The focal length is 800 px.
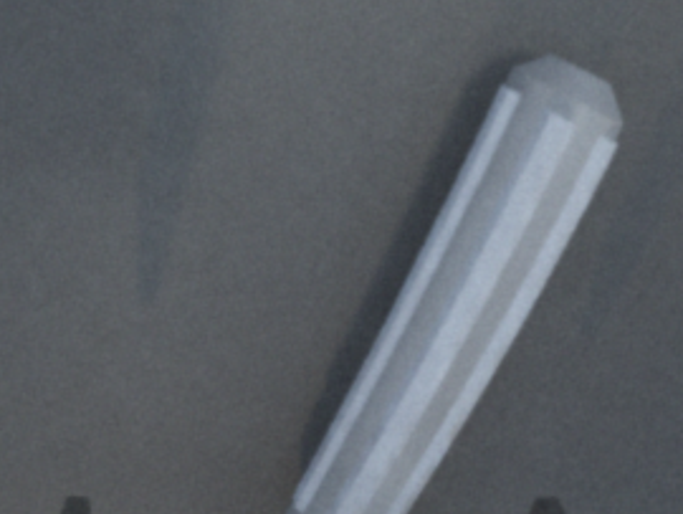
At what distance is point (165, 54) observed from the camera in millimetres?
81

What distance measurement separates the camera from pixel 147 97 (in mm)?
82

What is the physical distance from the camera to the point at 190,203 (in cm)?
8.8

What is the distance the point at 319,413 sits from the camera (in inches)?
3.95

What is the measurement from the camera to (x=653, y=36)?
8.5 centimetres

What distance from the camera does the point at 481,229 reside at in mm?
79
